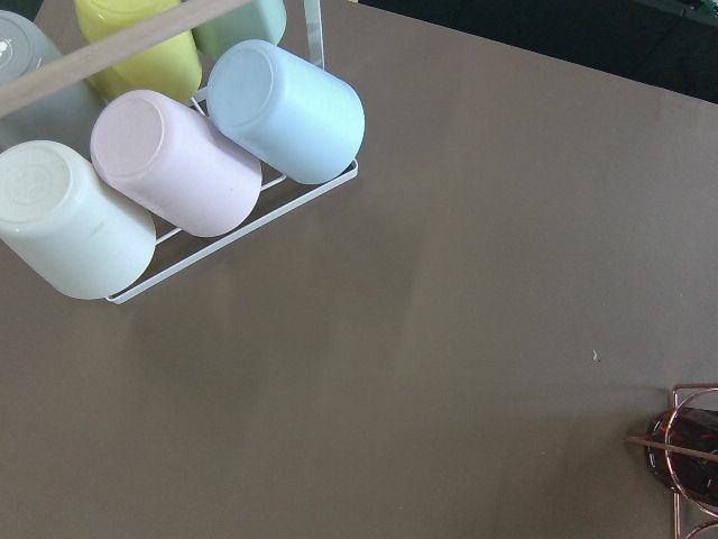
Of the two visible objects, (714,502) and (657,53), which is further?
(657,53)

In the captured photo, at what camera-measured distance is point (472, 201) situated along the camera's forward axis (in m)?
0.450

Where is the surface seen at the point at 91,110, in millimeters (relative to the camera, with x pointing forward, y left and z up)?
(340, 175, 106)

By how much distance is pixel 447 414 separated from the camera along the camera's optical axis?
40.8 centimetres

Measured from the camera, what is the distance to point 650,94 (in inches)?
18.93

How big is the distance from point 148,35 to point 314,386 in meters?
0.264

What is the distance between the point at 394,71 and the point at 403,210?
0.133 metres

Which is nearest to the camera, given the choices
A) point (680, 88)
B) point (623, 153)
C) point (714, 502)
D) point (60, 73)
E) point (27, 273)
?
point (60, 73)

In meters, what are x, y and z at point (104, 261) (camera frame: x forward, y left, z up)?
(0.304, 0.149, 0.007)

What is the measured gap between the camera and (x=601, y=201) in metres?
0.455

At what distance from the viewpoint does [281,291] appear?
0.424 metres

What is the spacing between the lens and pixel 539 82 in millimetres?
478

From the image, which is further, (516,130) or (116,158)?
(516,130)

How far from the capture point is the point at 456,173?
45.5 centimetres

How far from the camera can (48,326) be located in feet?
1.342

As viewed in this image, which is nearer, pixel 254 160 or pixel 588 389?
pixel 254 160

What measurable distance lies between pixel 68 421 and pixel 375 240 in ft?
0.901

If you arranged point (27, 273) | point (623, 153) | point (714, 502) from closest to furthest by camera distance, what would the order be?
point (714, 502), point (27, 273), point (623, 153)

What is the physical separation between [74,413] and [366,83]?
363 mm

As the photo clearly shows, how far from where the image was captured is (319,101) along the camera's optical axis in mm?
306

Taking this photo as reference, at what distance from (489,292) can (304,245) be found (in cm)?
15.8

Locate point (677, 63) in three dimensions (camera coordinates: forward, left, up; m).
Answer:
(0.492, -0.301, 0.198)

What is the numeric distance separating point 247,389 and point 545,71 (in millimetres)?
386
